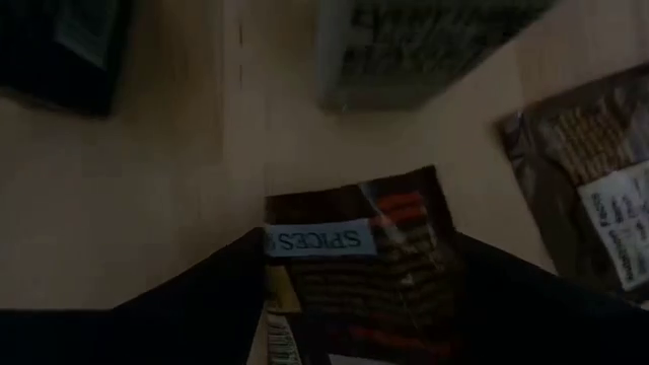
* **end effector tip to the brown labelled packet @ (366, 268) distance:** 2.1 cm
